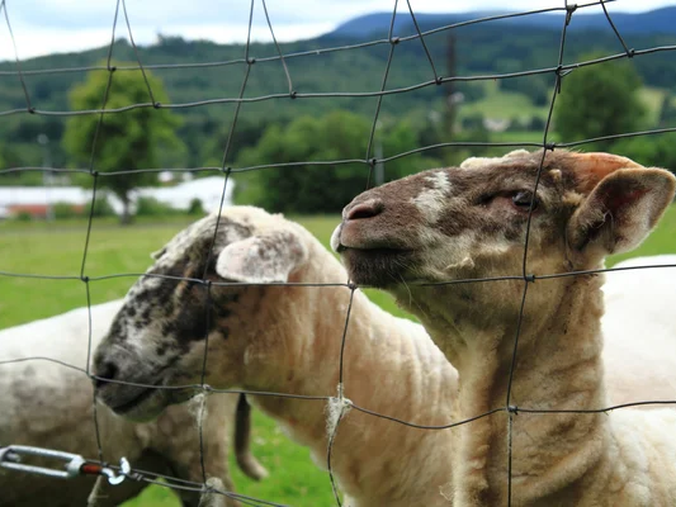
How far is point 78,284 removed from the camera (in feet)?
50.2

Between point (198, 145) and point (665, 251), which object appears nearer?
point (665, 251)

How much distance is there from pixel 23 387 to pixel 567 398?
3116mm

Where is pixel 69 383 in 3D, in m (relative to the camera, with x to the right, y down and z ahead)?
(-1.51, 0.73, 4.17)

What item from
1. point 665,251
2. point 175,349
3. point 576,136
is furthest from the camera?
point 576,136

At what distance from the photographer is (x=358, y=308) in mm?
3237

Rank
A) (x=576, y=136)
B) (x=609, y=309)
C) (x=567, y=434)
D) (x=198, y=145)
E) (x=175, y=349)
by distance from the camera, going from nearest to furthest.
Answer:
(x=567, y=434)
(x=175, y=349)
(x=609, y=309)
(x=576, y=136)
(x=198, y=145)

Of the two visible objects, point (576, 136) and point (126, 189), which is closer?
point (576, 136)

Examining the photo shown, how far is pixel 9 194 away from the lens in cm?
7405

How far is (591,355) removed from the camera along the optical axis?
2.17 metres

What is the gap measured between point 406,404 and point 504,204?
124 centimetres

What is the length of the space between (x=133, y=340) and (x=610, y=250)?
199 centimetres

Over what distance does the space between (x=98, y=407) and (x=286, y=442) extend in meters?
2.79

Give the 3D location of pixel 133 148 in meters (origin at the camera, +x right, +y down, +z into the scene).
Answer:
(-13.58, -6.96, 49.38)

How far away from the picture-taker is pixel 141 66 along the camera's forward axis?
9.51ft

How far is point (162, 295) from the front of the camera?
3.18 metres

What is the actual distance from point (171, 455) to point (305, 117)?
51422 millimetres

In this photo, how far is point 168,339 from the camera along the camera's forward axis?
3.15 meters

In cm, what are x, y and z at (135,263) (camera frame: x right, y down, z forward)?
(-505, 24, 1846)

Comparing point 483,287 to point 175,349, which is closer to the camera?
point 483,287

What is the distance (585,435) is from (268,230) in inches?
63.2

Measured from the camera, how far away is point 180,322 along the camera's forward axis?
3.15 metres

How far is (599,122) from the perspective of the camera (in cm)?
3318
